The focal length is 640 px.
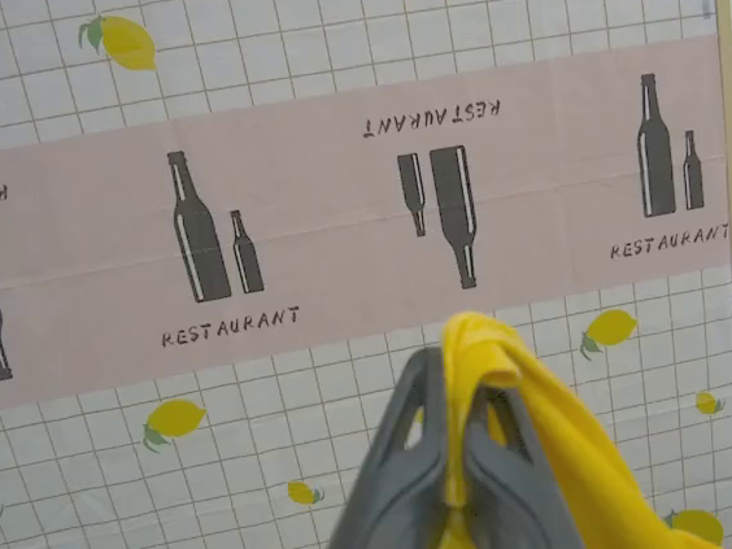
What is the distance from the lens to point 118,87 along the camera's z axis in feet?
2.535

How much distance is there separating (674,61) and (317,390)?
0.622 metres

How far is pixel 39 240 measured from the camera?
794 mm

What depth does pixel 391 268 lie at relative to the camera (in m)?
0.821

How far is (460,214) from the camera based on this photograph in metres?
0.815

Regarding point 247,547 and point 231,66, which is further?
point 247,547

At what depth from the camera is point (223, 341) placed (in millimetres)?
825

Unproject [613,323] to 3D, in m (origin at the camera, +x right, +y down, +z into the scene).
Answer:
(0.335, 0.066, 0.845)

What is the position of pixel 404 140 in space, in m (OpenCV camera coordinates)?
(0.046, -0.164, 0.798)

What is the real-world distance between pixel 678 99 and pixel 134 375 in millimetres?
776

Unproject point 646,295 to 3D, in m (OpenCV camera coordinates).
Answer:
(0.380, 0.026, 0.840)

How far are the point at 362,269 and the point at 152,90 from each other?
0.317 metres

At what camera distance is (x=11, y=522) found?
33.47 inches

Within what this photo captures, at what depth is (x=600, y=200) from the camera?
81.9 cm

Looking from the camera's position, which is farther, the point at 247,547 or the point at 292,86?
the point at 247,547

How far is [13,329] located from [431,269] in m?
0.515

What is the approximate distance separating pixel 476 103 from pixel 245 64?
276 mm

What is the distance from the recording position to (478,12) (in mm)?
779

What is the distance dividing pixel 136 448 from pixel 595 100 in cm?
73.5

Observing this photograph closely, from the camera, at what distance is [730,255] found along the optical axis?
0.836 meters
